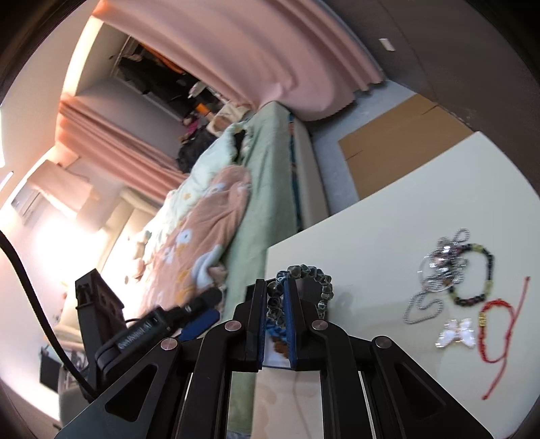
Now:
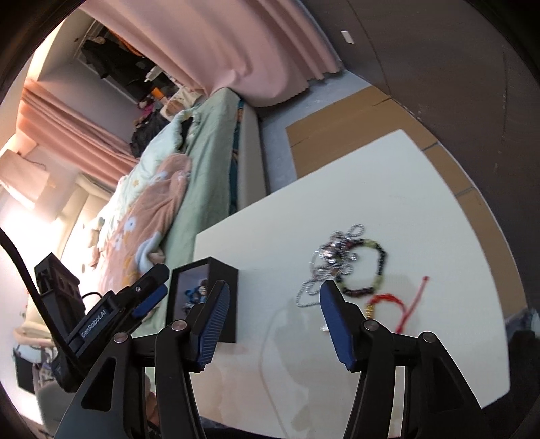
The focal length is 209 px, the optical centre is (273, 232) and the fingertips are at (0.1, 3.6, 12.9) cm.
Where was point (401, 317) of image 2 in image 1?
[510, 322]
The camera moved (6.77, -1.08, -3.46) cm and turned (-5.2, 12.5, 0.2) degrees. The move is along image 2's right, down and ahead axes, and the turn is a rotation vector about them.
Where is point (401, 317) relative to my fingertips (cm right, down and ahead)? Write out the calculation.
In image 1: (510, 322)
Lens distortion: too large to triangulate
Depth ≈ 15.7 cm
Right of the camera ≈ 12.1 cm
Down from the camera ≈ 8.0 cm
Offset = (right, down, depth) − fingertips = (12.1, 8.0, 15.7) − (0.1, 3.6, 12.9) = (12.0, 4.4, 2.8) cm
Between the fingers? no
